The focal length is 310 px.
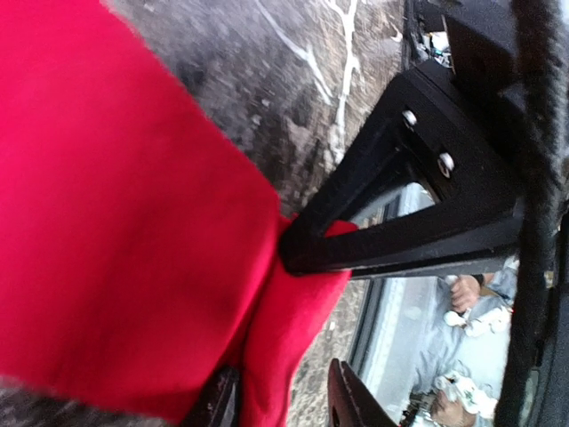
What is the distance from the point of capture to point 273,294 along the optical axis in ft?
0.32

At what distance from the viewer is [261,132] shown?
10.4 cm

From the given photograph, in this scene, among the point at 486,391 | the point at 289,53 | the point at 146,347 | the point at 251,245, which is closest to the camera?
the point at 146,347

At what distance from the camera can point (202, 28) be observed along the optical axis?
7.8cm

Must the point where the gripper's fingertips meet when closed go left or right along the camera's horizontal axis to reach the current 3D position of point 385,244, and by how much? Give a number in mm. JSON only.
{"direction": "right", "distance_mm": 28}

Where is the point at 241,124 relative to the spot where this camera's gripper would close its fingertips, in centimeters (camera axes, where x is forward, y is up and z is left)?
(0.5, 8.1, 1.4)

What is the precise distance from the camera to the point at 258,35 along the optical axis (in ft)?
0.32

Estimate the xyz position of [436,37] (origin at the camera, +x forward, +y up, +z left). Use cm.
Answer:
(35.9, 26.3, -23.7)

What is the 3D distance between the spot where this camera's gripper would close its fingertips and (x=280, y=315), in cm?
2.1

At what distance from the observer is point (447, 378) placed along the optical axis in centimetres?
74.0

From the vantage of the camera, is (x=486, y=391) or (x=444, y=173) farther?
(x=486, y=391)

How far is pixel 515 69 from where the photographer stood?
0.05 m

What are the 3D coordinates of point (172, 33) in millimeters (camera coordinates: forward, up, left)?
(70, 49, 28)

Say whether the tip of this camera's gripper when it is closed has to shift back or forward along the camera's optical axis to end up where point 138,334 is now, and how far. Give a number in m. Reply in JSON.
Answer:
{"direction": "back", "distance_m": 0.028}

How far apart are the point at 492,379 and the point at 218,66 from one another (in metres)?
1.05

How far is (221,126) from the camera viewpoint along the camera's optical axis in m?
0.09

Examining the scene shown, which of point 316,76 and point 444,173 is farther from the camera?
point 316,76

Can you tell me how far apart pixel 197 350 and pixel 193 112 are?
6.3 centimetres

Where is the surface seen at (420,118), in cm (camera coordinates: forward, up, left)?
(8.3, 2.9, -4.4)

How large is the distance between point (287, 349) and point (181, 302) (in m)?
0.04

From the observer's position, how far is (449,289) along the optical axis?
85.6 cm

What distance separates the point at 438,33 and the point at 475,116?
408 mm

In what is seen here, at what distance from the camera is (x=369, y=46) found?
0.20 meters

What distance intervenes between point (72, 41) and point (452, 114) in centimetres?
9.9

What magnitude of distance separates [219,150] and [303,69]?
0.07m

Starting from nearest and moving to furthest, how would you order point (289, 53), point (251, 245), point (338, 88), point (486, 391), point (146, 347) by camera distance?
1. point (146, 347)
2. point (251, 245)
3. point (289, 53)
4. point (338, 88)
5. point (486, 391)

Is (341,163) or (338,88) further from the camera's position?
(338,88)
